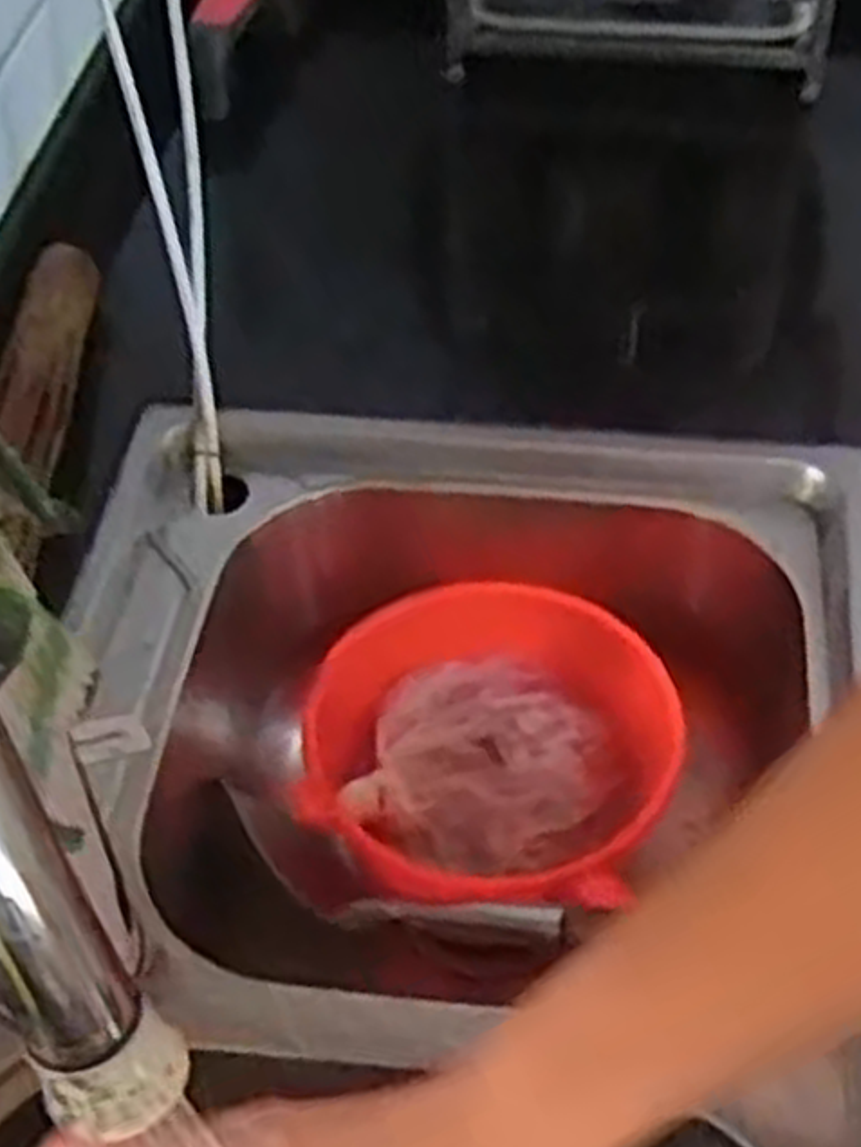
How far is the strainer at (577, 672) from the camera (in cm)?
73.8
